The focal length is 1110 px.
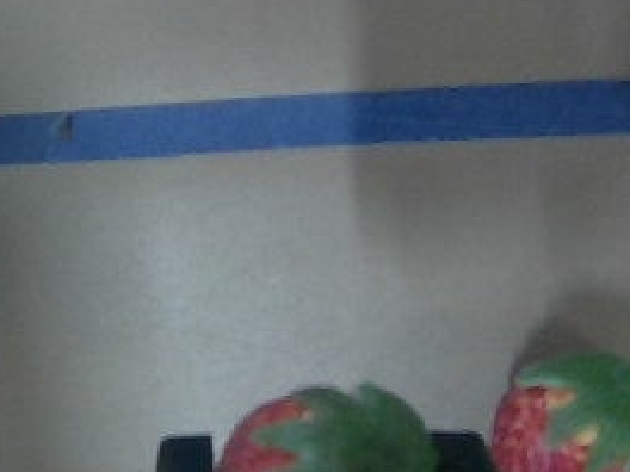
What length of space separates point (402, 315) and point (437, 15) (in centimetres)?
5.6

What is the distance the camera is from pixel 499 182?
198mm

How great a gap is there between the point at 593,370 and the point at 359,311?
42mm

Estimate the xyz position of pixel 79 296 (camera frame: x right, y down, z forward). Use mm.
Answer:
(-46, 12, 215)

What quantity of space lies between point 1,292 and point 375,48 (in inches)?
3.46

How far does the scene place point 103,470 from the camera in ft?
0.739

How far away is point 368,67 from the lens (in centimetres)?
19.5

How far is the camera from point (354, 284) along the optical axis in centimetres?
20.7

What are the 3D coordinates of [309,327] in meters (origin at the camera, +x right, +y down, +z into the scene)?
(-0.001, 0.017, 0.211)

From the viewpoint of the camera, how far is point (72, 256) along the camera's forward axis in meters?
0.212

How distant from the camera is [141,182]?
8.12 inches

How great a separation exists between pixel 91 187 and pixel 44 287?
2.3 centimetres

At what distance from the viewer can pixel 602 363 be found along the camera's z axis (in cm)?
19.4

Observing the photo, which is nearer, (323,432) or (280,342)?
(323,432)

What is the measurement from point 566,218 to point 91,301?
3.55 inches

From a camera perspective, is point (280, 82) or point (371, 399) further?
point (280, 82)

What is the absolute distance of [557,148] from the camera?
195mm

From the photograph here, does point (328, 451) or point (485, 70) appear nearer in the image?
point (328, 451)

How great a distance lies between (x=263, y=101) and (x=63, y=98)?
38 millimetres

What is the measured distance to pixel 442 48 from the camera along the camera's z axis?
0.192 meters

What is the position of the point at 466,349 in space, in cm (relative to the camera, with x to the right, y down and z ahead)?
(2.7, 2.0, 20.8)
